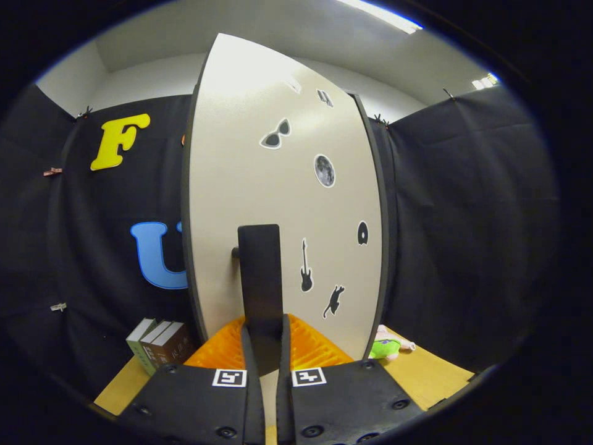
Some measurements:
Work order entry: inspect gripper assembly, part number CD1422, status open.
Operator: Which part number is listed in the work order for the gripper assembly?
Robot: The part number listed is CD1422.
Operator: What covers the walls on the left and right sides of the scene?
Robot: Black fabric or curtains
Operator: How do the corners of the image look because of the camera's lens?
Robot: The corners are dark, with the scene shown inside a rounded fisheye view.
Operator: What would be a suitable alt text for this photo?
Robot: A gripper with orange fingers is at the black handle of a white door decorated with stickers.
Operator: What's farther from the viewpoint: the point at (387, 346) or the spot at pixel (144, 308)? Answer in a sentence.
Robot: When the point at (387, 346) and the spot at pixel (144, 308) are compared by camera distance, the farther is the spot at pixel (144, 308).
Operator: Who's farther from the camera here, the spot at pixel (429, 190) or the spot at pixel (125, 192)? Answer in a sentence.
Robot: Between the spot at pixel (429, 190) and the spot at pixel (125, 192), the object deeper in the scene is the spot at pixel (429, 190).
